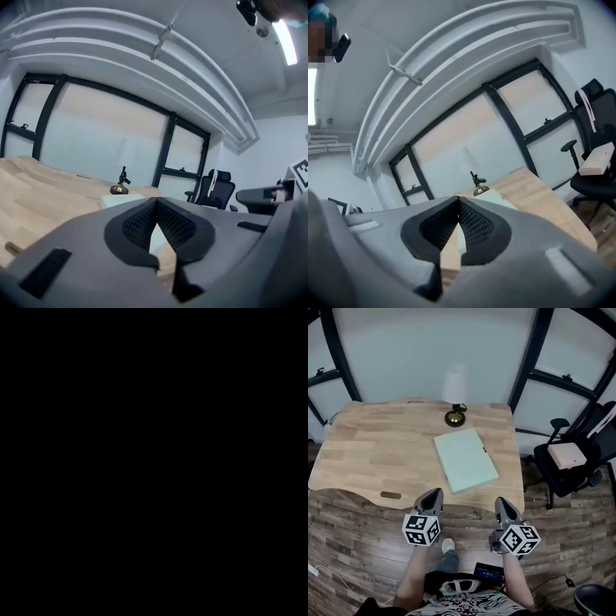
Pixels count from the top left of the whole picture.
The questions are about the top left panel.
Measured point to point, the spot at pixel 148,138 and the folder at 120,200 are 92.2 cm apart.
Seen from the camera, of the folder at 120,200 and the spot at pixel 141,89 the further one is the spot at pixel 141,89.
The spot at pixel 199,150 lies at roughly 156.2 cm from the camera.
